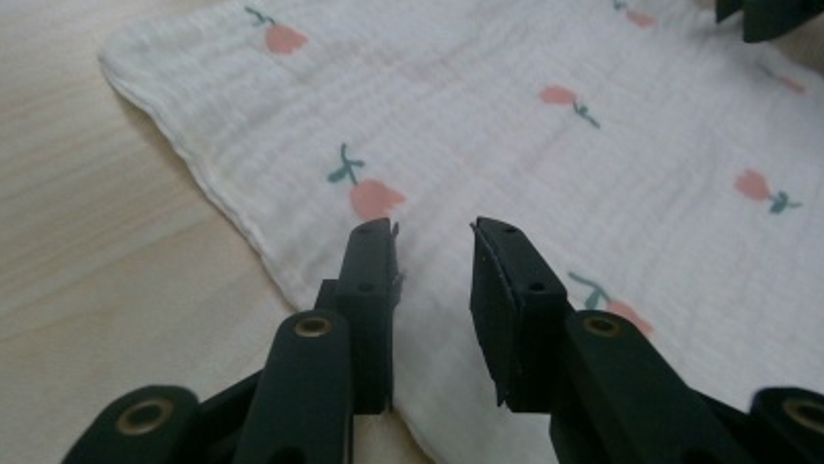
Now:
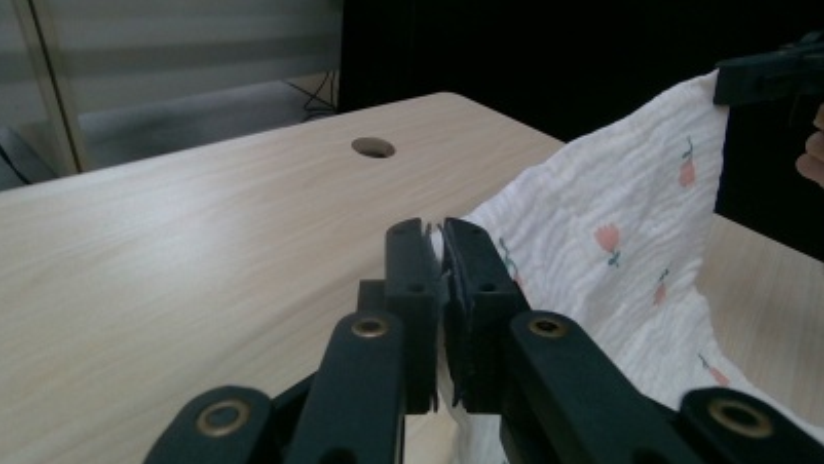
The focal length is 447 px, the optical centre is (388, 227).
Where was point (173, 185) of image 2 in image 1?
out of view
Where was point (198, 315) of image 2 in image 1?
out of view
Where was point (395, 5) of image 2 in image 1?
out of view
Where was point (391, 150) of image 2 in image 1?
out of view
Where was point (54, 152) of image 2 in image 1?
out of view
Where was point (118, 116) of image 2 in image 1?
out of view
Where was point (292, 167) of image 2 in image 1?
out of view
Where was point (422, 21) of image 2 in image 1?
out of view
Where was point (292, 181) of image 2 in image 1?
out of view
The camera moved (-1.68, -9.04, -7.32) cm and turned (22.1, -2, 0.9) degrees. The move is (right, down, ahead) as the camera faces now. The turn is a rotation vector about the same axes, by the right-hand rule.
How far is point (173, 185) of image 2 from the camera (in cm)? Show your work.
In image 1: out of view, so can't triangulate
Estimated depth: about 37.4 cm
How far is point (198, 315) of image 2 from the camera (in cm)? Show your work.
In image 1: out of view, so can't triangulate
Estimated depth: about 27.3 cm
